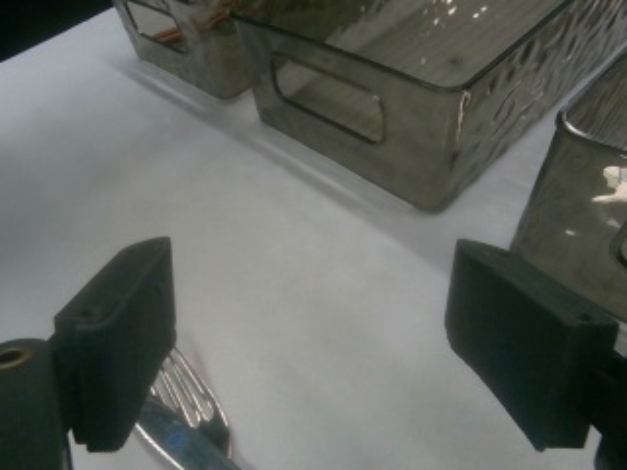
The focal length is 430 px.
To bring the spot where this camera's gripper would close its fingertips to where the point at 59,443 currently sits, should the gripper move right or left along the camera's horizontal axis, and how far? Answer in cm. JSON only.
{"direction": "left", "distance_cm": 2.7}

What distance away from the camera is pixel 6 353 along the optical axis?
0.199 ft

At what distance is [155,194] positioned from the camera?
26.8cm

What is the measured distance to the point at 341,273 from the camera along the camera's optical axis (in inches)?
8.50

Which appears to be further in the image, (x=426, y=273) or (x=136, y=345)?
(x=426, y=273)

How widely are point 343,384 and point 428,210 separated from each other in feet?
0.34

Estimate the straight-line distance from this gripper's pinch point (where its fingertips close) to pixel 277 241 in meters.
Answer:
0.12

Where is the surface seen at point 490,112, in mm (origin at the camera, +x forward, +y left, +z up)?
(205, -81, 57)

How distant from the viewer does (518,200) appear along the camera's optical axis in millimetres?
233

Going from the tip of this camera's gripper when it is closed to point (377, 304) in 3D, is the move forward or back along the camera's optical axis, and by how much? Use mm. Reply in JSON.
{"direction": "forward", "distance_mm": 90}

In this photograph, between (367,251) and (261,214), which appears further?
(261,214)

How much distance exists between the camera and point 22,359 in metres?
0.06

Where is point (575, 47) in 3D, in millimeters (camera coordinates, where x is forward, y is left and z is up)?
(244, -141, 101)

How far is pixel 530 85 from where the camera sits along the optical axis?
22.3 cm

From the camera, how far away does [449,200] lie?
0.23 metres

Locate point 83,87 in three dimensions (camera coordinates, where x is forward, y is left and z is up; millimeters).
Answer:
(370, 211, 136)

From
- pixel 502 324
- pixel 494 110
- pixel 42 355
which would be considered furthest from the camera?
pixel 494 110

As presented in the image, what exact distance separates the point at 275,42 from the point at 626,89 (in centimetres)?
16.7

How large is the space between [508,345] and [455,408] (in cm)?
10.4

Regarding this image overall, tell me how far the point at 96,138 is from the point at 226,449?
258 mm

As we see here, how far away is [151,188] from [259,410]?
6.45 inches

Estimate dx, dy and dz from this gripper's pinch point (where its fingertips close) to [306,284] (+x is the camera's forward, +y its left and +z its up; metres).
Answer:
(0.101, 0.002, -0.018)

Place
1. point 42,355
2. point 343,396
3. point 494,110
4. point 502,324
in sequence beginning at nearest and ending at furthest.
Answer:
1. point 42,355
2. point 502,324
3. point 343,396
4. point 494,110

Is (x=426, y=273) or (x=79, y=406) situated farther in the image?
(x=426, y=273)

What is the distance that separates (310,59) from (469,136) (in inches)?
3.40

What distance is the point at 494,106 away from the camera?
0.20 meters

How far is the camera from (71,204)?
0.27 m
